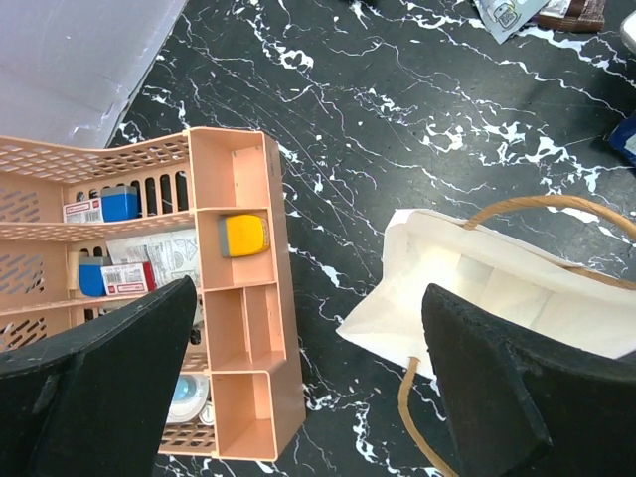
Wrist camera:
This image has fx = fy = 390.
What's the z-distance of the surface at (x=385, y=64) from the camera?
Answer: About 16.6 in from the camera.
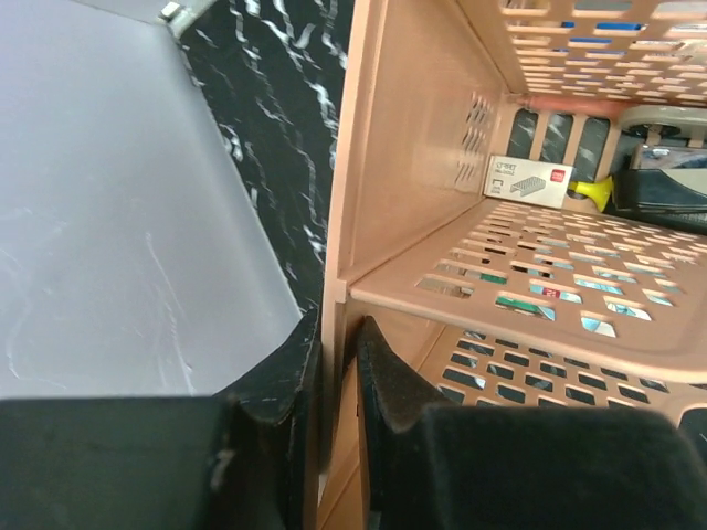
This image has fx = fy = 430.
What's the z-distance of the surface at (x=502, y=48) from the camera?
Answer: About 8.0 in from the camera.
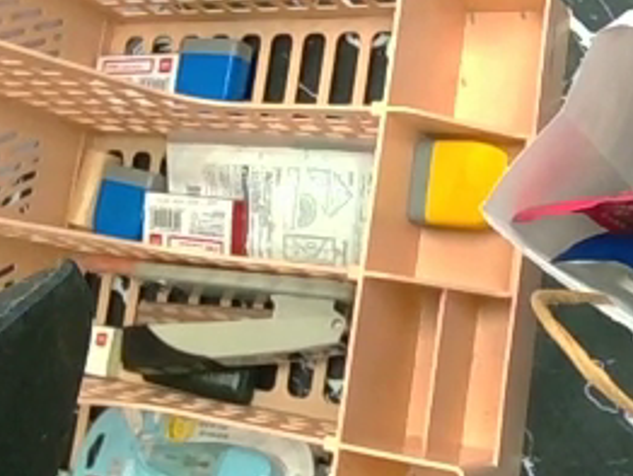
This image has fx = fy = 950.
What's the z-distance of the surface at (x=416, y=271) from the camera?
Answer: About 19.7 in from the camera.
